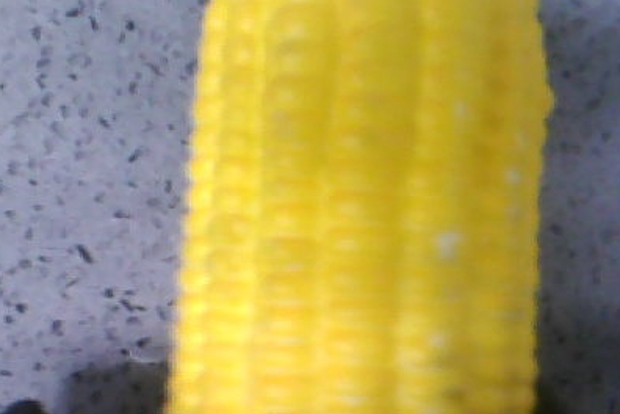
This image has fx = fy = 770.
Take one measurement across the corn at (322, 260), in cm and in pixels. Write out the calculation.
Physical size ~ 4.6 cm
Endpoints: (181, 255), (537, 270)
Size in the image = sqrt((537 - 181)**2 + (270 - 255)**2) = 356 px
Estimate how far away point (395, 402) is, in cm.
8.9
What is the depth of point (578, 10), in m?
0.145
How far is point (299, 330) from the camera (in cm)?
9.1
